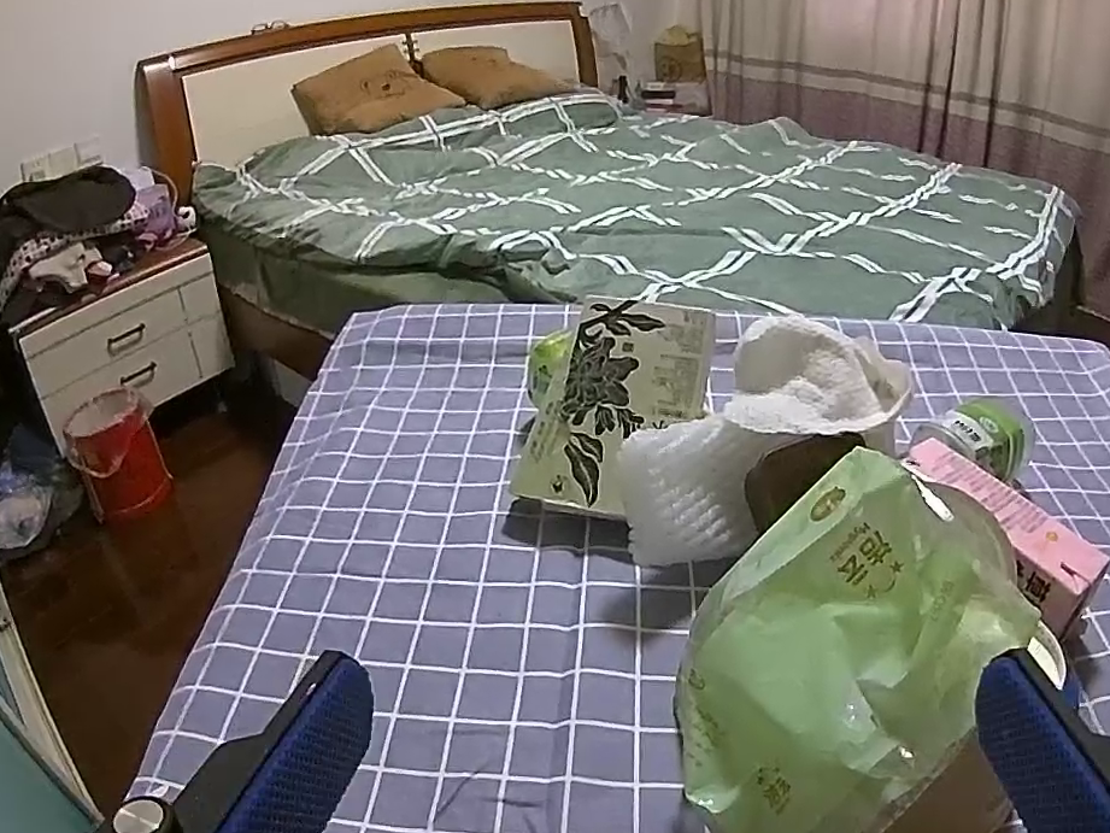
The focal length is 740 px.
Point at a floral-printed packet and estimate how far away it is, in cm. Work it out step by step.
Pixel: (617, 399)
Edges: (582, 512), (659, 305)
Size in the image = √((659 - 582)² + (512 - 305)²) = 221 px
Physical size ≈ 11.9 cm
Depth = focal length × physical size / size in the image = 740 × 11.9 / 221 = 39.8 cm
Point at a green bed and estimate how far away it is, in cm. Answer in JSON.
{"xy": [647, 206], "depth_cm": 148.8}
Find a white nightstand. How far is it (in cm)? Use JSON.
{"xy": [123, 339], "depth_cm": 150.7}
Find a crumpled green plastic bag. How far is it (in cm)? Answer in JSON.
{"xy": [840, 667], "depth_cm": 22.3}
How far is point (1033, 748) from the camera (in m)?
0.089
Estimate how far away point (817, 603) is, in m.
0.241
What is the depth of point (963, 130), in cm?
274.5
